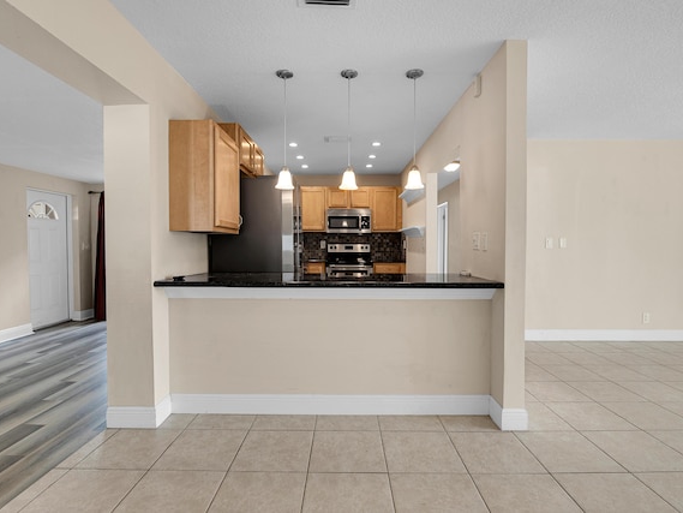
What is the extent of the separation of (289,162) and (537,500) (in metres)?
4.82

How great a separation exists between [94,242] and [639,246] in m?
7.91

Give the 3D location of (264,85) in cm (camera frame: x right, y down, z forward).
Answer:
(-59, -130, 286)

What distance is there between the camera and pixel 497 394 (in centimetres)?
246

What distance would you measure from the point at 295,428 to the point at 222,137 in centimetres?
206

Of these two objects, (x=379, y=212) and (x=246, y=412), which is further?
(x=379, y=212)

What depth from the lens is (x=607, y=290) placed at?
4.44m

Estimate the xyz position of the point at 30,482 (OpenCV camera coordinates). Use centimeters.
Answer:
(-155, 112, 185)

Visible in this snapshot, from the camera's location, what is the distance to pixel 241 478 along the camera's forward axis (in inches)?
73.2

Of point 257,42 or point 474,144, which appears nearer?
point 257,42

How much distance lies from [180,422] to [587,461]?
2401mm

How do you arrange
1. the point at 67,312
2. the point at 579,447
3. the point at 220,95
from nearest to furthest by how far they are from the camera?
the point at 579,447 < the point at 220,95 < the point at 67,312

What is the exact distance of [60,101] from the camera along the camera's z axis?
295cm

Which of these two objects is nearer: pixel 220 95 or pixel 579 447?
pixel 579 447

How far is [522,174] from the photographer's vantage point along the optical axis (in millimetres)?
2333

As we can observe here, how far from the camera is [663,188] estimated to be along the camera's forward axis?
174 inches

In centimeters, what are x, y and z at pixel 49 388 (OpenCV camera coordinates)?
(-243, 110, 310)

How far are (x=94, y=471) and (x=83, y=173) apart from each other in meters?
4.98

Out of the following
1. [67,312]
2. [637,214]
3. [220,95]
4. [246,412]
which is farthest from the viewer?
[67,312]

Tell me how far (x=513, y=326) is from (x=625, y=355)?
253cm

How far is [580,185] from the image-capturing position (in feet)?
14.4

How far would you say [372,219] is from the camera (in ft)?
20.2

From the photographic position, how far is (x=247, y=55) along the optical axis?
2.42 m
